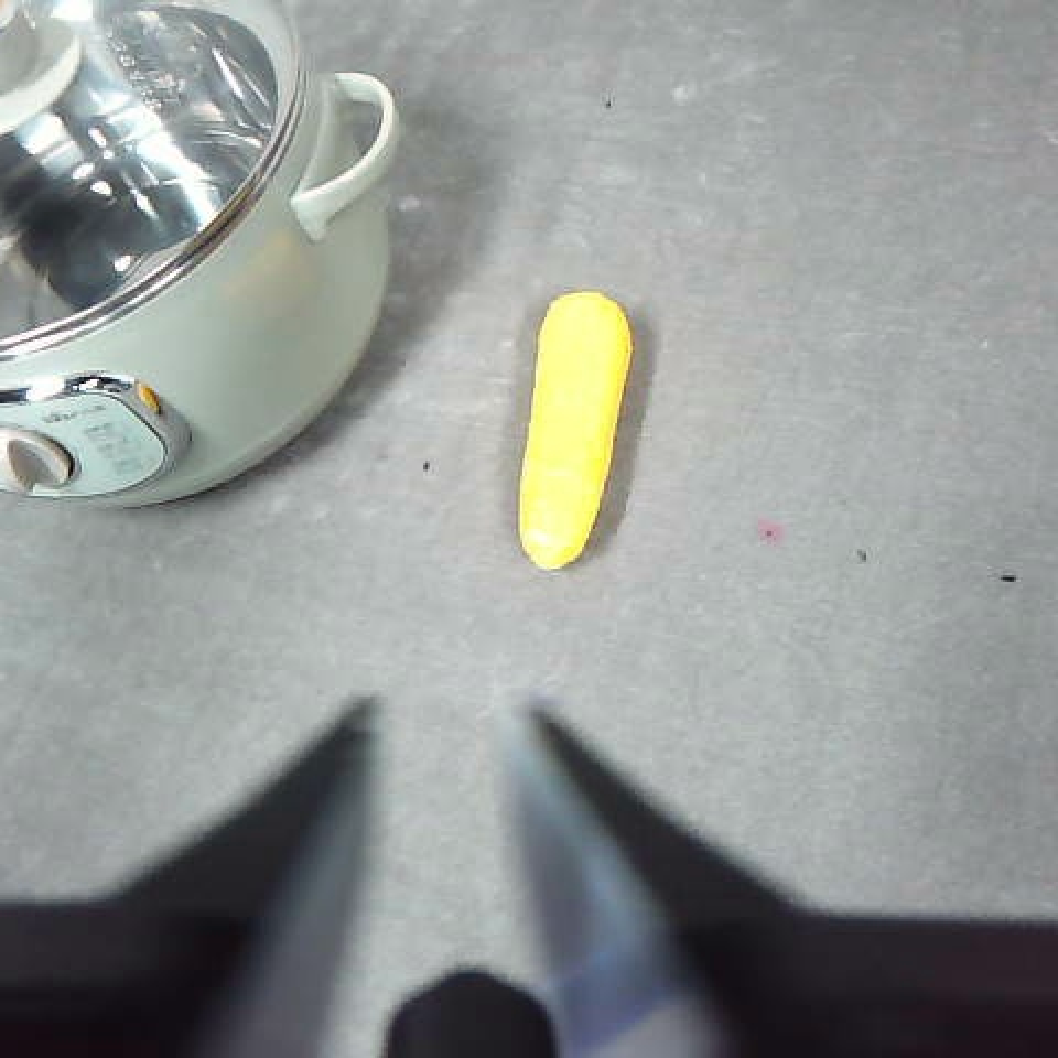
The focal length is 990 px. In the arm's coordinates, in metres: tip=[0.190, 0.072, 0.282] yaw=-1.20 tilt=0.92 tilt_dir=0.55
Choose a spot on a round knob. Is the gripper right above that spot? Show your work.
Round knob: pixel (27, 461)
Where the gripper would land: (617, 989)
Offset right in the image ≈ -0.218 m
Offset up in the image ≈ 0.188 m
Image right, in the arm's axes = (cos(yaw), sin(yaw)) = (cos(-1.20), sin(-1.20)) = (0.362, -0.932)
Image up, in the arm's axes = (-sin(yaw), cos(yaw)) = (0.932, 0.362)
Move = offset right × image right + offset up × image up = -0.218 × (0.362, -0.932) + 0.188 × (0.932, 0.362) = (0.096, 0.271) m
Target = tip + move = (0.190, 0.072) + (0.096, 0.271) = (0.286, 0.343) m
Length of the move = √(0.096² + 0.271²) = 0.288 m
Lined up (within 0.02 m)? 0.288 ≥ 0.02, so no
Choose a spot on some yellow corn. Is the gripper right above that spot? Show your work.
Yellow corn: pixel (585, 336)
Where the gripper would land: (617, 989)
Offset right in the image ≈ 0.006 m (as if seen from straight overhead; perspective puts the point's pixel left of the landing spot)
Offset up in the image ≈ 0.254 m
Image right, in the arm's axes = (cos(yaw), sin(yaw)) = (cos(-1.20), sin(-1.20)) = (0.362, -0.932)
Image up, in the arm's axes = (-sin(yaw), cos(yaw)) = (0.932, 0.362)
Move = offset right × image right + offset up × image up = 0.006 × (0.362, -0.932) + 0.254 × (0.932, 0.362) = (0.239, 0.086) m
Target = tip + move = (0.190, 0.072) + (0.239, 0.086) = (0.429, 0.158) m
Length of the move = √(0.239² + 0.086²) = 0.254 m
Lined up (within 0.02 m)? 0.254 ≥ 0.02, so no
